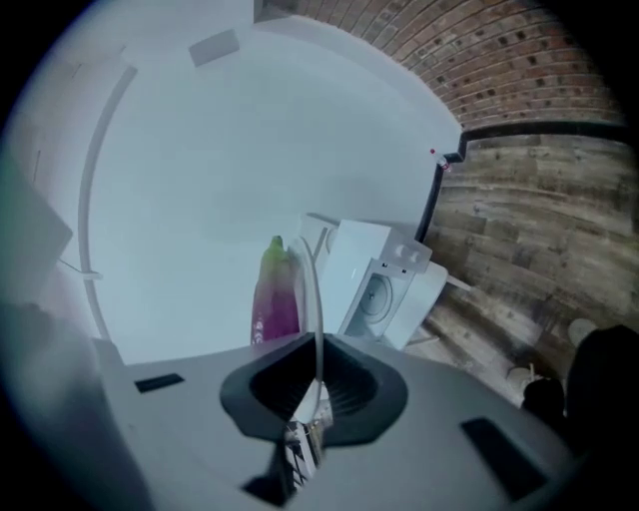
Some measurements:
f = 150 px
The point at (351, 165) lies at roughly 63 centimetres from the camera.
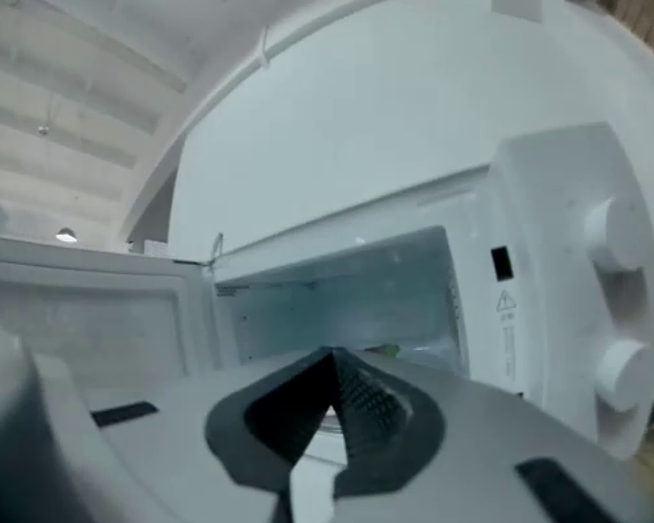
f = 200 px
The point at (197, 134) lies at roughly 123 centimetres from the camera.
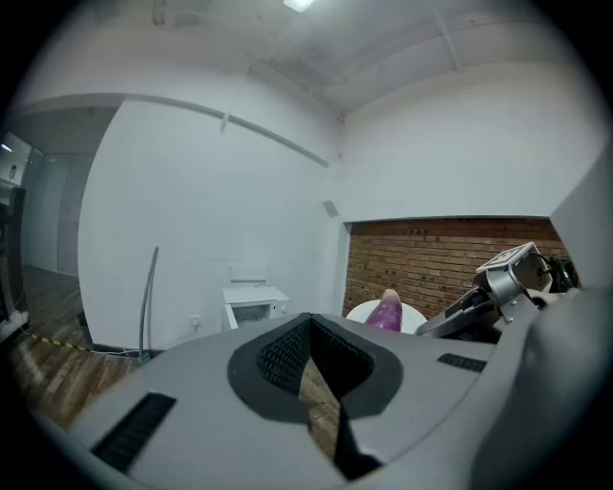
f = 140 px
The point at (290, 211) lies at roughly 139 centimetres from the camera.
